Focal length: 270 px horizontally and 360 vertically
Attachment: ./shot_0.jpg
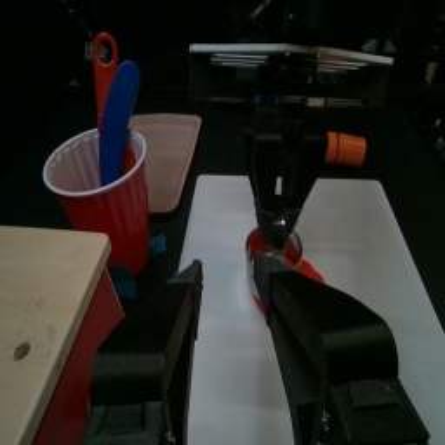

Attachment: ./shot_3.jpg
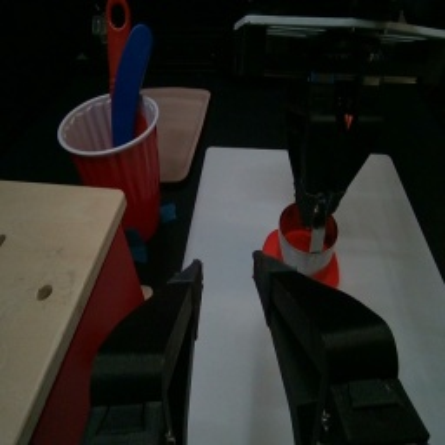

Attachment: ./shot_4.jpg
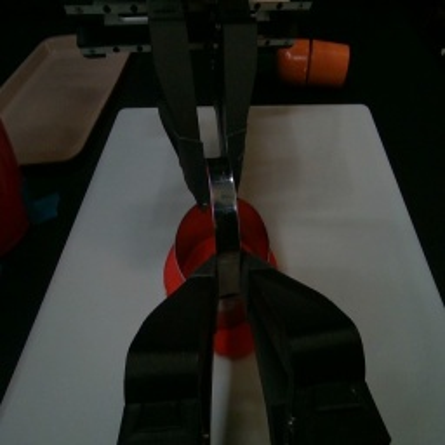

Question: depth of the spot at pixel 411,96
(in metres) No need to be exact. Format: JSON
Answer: {"estimate_m": 0.28}

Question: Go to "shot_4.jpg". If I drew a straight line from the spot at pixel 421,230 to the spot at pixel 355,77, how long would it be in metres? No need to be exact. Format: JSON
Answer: {"estimate_m": 0.17}

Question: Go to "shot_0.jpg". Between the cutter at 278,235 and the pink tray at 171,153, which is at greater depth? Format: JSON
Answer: {"estimate": "pink tray"}

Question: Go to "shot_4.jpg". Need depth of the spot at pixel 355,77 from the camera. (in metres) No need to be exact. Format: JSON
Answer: {"estimate_m": 0.30}

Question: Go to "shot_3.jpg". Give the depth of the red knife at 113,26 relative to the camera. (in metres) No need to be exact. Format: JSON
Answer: {"estimate_m": 0.27}

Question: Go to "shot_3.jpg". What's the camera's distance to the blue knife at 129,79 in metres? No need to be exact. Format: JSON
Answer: {"estimate_m": 0.28}

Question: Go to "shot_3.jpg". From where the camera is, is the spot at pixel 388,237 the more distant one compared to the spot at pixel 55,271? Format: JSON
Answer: {"estimate": true}

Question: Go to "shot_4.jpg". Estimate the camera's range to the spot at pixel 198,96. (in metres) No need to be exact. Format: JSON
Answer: {"estimate_m": 0.30}

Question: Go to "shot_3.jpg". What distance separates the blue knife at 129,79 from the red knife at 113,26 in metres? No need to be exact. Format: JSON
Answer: {"estimate_m": 0.04}

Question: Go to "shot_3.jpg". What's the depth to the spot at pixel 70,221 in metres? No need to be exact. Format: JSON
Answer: {"estimate_m": 0.19}

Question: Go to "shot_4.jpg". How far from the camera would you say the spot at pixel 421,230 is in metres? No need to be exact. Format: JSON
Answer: {"estimate_m": 0.20}

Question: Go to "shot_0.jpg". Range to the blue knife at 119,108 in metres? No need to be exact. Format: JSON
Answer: {"estimate_m": 0.28}

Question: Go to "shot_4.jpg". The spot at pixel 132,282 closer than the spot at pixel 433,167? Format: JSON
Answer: {"estimate": true}

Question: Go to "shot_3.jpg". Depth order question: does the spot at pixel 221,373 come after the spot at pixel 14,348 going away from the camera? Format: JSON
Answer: {"estimate": true}

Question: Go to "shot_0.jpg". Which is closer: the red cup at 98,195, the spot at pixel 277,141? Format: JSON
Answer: {"estimate": "spot at pixel 277,141"}

